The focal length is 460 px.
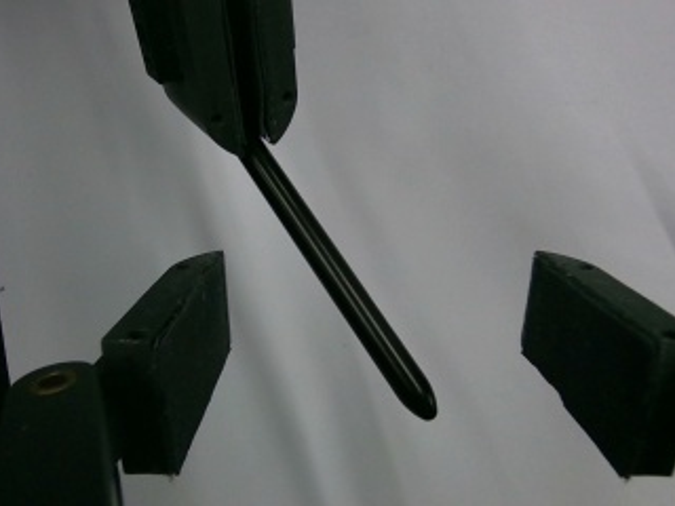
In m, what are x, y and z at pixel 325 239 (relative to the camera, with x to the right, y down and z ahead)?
(-0.003, -0.003, 0.108)

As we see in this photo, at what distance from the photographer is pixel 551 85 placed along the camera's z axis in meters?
0.24

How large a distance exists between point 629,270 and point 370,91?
0.15 metres

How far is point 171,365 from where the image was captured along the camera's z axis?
72mm

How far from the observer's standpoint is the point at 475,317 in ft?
0.63

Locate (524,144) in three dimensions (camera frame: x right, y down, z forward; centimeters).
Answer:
(9.1, -5.3, 22.4)

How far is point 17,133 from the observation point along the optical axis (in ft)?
0.55

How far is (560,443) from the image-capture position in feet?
0.60

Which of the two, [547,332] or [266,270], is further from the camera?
[266,270]

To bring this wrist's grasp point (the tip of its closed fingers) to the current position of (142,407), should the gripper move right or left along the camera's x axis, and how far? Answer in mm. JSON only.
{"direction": "left", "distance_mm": 38}

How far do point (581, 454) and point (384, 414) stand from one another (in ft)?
0.28

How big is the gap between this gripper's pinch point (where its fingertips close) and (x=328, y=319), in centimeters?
6.7

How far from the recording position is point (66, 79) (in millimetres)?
179

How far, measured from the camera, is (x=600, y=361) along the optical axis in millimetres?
74

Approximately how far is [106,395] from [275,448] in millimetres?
103

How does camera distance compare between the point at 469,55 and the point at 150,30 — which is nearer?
the point at 150,30

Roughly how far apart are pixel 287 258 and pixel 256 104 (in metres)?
0.08

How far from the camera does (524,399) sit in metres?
0.18

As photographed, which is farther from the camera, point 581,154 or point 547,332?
point 581,154

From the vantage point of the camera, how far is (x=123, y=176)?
6.84 inches

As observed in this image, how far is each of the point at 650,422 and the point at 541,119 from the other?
0.20 meters

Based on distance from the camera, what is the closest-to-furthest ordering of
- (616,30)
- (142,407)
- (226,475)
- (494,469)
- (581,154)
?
1. (142,407)
2. (226,475)
3. (494,469)
4. (581,154)
5. (616,30)

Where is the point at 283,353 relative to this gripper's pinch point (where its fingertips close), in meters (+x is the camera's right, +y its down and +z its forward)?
(-0.028, 0.028, 0.056)

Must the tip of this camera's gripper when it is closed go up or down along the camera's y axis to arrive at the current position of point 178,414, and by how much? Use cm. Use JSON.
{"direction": "down", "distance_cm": 1.7}

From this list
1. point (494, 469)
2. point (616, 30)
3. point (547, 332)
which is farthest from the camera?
point (616, 30)

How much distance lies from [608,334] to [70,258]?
0.16 metres

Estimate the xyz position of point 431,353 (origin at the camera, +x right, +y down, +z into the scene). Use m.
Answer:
(0.037, 0.040, 0.182)
